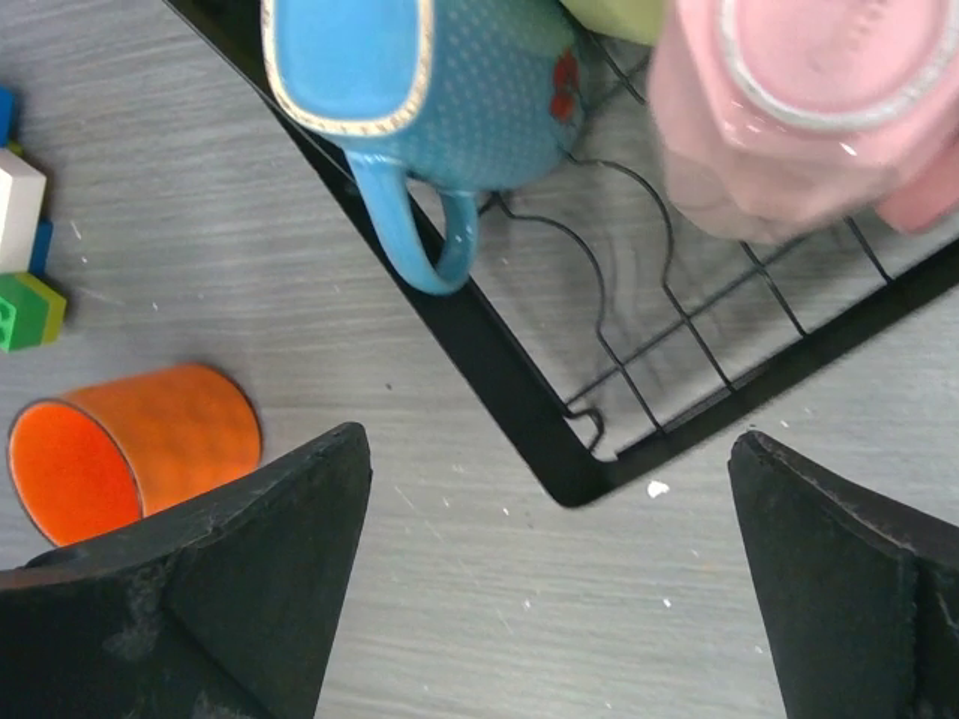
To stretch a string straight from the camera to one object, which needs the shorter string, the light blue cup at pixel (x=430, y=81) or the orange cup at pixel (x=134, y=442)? The light blue cup.
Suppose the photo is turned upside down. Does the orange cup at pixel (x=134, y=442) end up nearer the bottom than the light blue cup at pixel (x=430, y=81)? No.
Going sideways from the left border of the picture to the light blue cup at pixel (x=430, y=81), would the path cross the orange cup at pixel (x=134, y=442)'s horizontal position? Yes.
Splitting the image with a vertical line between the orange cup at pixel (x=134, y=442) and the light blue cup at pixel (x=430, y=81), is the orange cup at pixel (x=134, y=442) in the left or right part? Left.
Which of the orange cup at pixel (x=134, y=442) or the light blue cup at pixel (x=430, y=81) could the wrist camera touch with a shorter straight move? The light blue cup.
